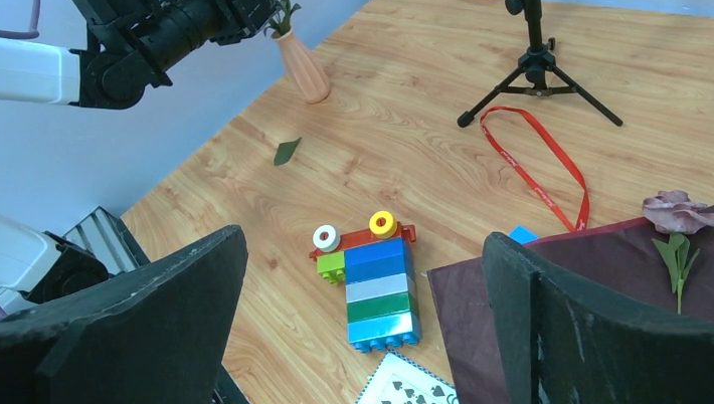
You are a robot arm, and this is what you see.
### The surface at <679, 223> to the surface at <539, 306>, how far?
The distance is about 0.348 meters.

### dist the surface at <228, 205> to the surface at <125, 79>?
The distance is about 0.243 meters.

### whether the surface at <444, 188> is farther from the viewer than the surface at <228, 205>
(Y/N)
N.

